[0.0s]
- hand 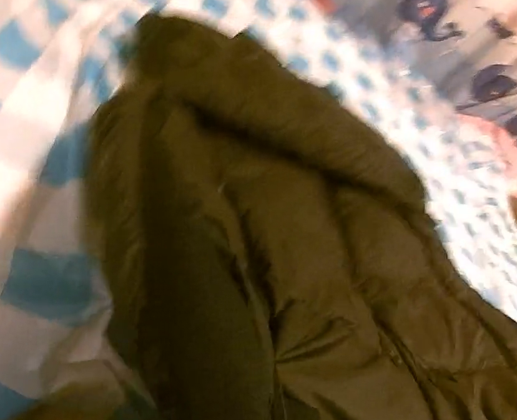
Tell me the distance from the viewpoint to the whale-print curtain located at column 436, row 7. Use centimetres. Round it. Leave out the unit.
110

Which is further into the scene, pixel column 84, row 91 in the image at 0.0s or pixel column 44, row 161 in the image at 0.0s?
pixel column 84, row 91 in the image at 0.0s

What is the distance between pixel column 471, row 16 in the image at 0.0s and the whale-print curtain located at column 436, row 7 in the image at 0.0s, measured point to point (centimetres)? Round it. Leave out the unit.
15

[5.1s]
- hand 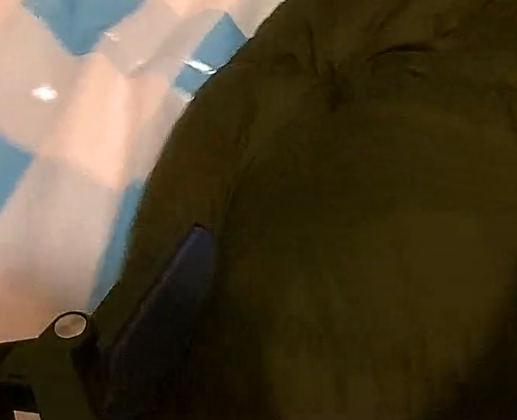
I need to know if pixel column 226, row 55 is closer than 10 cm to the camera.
Nope

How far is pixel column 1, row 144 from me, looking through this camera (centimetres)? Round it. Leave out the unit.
18

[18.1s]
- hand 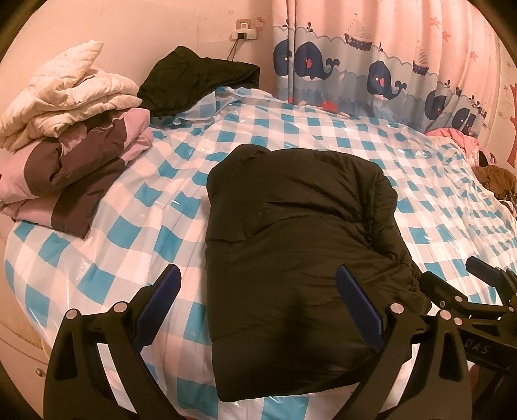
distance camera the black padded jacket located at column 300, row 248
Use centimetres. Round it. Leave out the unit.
19

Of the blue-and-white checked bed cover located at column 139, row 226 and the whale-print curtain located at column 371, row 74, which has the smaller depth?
blue-and-white checked bed cover

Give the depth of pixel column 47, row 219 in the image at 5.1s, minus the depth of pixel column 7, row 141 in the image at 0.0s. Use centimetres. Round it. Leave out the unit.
-7

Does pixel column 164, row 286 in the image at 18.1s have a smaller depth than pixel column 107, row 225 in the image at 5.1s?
Yep

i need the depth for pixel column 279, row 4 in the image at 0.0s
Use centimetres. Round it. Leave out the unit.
87

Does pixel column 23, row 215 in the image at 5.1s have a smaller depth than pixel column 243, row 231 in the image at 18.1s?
Yep

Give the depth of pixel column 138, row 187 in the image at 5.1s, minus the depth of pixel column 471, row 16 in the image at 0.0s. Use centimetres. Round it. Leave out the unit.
-93

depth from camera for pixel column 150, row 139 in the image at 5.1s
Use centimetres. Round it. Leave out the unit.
19

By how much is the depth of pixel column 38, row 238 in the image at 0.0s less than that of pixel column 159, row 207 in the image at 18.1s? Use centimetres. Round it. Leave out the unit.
17

